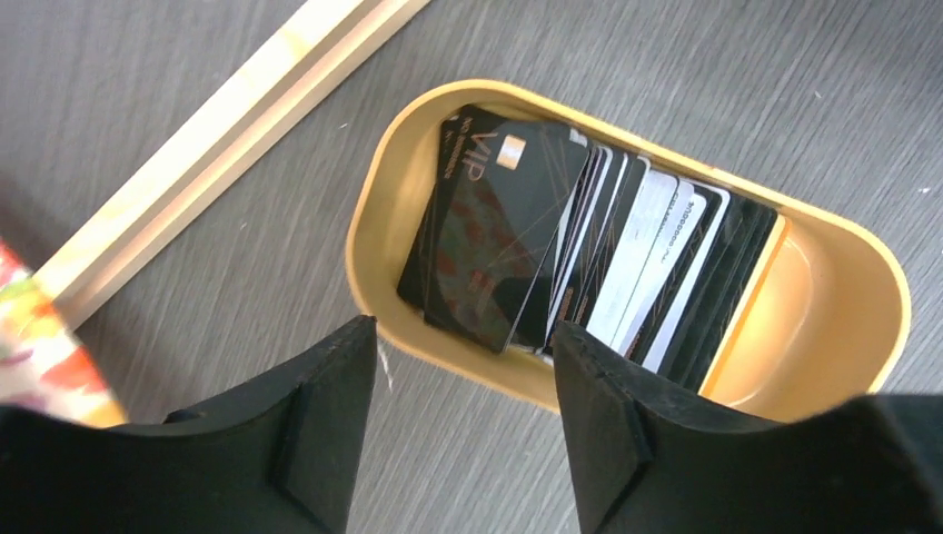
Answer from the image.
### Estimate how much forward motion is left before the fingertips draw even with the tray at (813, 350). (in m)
~0.014m

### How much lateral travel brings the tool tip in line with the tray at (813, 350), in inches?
right by 5.4in

